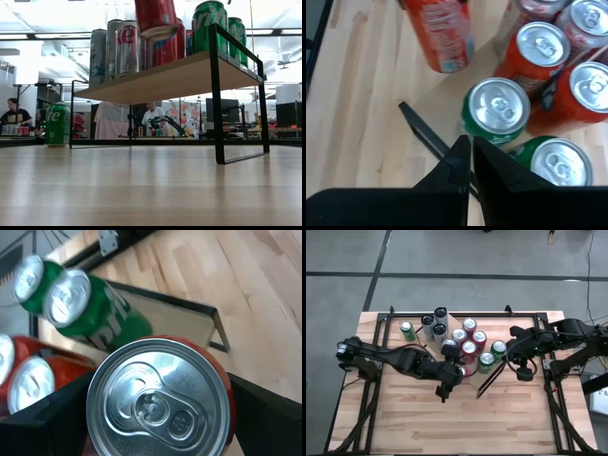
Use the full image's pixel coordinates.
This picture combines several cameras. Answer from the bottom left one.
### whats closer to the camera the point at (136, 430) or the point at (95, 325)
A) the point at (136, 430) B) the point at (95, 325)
A

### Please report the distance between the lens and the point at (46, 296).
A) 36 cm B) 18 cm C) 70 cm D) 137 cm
B

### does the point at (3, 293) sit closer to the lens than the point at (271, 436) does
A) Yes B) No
B

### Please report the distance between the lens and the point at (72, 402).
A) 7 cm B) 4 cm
A

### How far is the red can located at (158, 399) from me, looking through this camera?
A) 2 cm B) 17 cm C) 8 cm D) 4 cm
C

